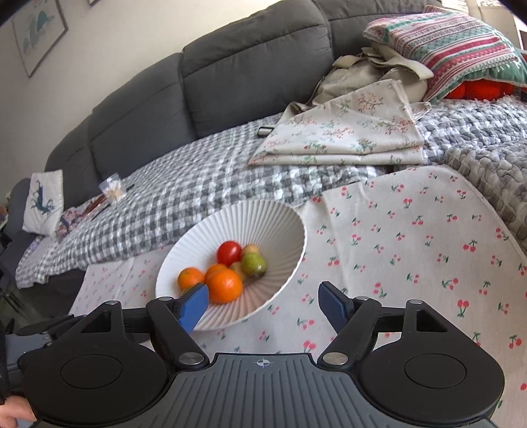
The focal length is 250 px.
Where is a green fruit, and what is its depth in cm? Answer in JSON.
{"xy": [253, 263], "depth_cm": 28.4}
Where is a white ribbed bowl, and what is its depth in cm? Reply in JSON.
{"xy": [269, 225], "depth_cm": 34.2}
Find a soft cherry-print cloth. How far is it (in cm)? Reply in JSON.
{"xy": [396, 238], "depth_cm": 26.0}
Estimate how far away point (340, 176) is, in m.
0.355
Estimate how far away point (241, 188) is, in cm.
42.3
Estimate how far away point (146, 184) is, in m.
0.647
